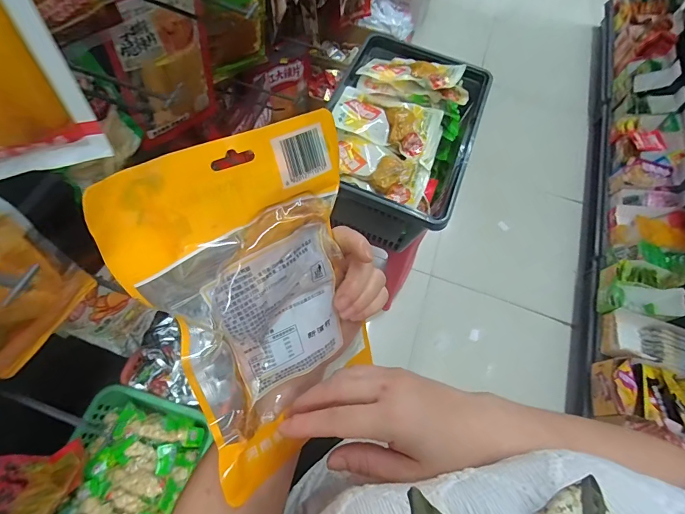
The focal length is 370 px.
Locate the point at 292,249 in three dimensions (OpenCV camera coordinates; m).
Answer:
(-0.031, -0.004, 0.233)

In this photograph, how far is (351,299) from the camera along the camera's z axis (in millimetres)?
270

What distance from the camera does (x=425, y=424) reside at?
234mm

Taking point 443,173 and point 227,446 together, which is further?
point 443,173

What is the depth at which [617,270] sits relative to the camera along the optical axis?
1.210 meters

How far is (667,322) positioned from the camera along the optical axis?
114.8cm

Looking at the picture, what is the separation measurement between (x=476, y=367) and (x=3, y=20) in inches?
53.64

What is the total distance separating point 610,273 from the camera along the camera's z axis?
122.5cm

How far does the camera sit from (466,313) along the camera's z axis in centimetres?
131.5

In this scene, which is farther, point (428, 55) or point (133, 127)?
point (428, 55)

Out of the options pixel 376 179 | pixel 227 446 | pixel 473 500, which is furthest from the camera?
pixel 376 179

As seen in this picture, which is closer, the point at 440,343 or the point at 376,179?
the point at 376,179

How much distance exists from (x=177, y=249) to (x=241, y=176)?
5.3cm

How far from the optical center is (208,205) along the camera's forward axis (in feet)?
0.666

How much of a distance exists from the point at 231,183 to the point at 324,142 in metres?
0.067

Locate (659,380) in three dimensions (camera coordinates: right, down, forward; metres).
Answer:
(0.910, 0.355, 1.056)

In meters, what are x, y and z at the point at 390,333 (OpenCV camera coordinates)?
(0.169, 0.266, 1.278)

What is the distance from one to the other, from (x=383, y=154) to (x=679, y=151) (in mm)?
1388

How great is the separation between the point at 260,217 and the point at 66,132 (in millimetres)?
219

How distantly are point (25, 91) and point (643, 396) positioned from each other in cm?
143.8

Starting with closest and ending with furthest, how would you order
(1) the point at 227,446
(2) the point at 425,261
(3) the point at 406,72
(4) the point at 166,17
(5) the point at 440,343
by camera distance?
(1) the point at 227,446 < (4) the point at 166,17 < (3) the point at 406,72 < (5) the point at 440,343 < (2) the point at 425,261

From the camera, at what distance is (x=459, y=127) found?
0.877 m

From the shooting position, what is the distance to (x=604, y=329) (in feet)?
3.896
